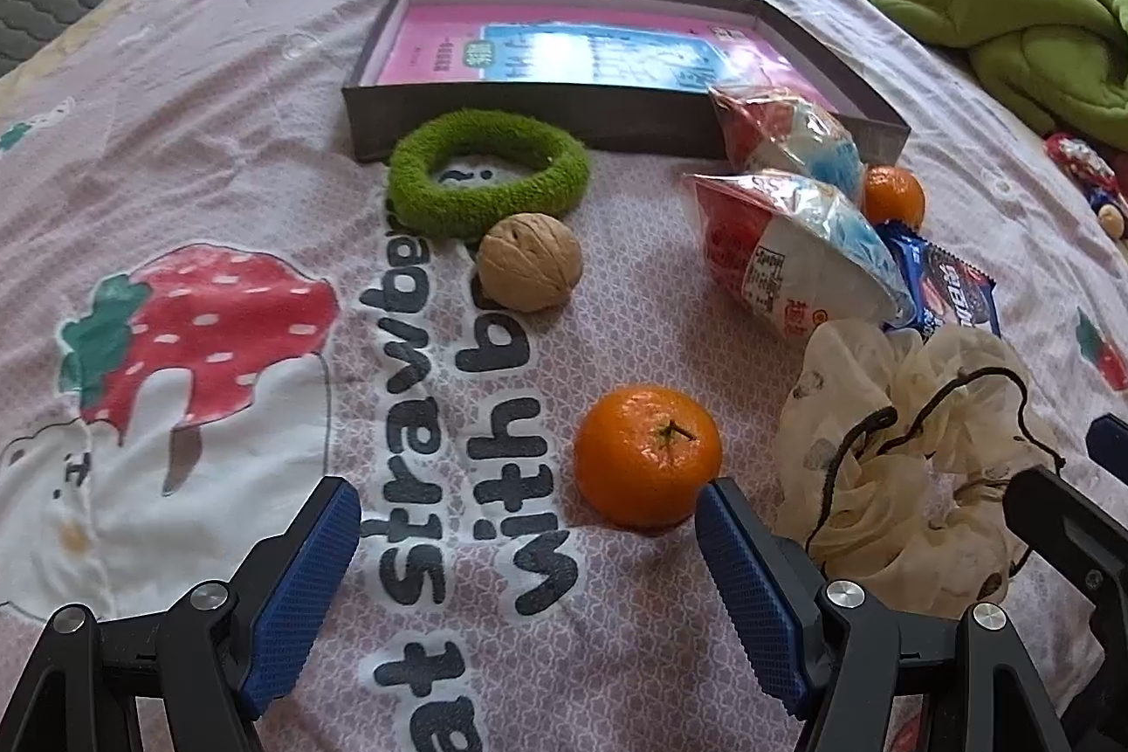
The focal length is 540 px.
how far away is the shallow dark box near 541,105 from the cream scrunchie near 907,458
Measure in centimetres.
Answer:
19.5 cm
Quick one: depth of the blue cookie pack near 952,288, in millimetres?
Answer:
165 mm
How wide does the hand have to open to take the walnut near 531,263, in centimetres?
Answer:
3.3 cm
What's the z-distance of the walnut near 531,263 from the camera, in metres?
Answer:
0.157 m
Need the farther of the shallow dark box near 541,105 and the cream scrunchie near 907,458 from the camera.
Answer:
The shallow dark box
